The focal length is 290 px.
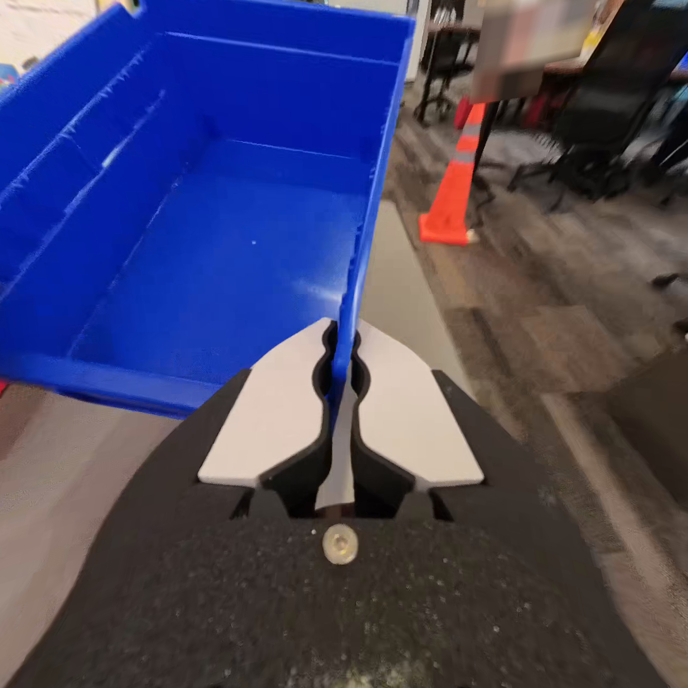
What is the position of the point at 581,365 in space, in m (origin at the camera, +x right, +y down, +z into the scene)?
(0.999, 0.090, 1.216)

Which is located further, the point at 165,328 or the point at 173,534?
the point at 165,328

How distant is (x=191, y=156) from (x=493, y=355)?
49.84 inches

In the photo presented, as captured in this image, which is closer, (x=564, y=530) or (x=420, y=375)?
(x=564, y=530)

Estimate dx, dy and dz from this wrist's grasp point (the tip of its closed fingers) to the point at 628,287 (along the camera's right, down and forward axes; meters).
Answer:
(1.553, -0.300, 1.432)

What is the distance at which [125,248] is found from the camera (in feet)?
0.758

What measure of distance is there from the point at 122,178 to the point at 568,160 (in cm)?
325.2

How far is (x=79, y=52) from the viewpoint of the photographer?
0.183 metres

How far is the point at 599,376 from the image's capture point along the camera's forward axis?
3.876 ft

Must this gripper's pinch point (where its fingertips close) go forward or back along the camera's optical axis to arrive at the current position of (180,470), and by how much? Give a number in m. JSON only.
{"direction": "back", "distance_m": 0.079}

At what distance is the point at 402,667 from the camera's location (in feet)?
0.123

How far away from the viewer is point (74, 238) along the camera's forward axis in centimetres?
19.4

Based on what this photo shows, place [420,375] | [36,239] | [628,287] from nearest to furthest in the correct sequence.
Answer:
[420,375]
[36,239]
[628,287]

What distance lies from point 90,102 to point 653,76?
2.826 m

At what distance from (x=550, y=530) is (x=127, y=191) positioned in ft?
1.020

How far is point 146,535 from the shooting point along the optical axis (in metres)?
0.054

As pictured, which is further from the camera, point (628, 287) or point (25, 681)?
point (628, 287)

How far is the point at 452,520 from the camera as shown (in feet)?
0.185

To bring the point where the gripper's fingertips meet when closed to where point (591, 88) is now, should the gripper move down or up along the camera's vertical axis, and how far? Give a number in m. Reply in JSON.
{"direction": "up", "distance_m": 1.553}

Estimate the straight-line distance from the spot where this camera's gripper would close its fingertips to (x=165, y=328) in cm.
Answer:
14.8

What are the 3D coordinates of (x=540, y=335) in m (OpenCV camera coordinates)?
(0.898, -0.037, 1.321)

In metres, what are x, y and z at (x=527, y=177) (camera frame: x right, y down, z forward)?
(1.472, -1.337, 2.314)

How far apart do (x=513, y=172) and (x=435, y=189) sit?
0.922 m

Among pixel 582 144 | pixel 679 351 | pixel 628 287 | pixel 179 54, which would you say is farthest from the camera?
pixel 582 144

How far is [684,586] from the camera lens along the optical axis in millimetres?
755

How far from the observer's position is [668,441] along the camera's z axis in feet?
2.947

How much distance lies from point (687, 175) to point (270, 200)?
13.609 ft
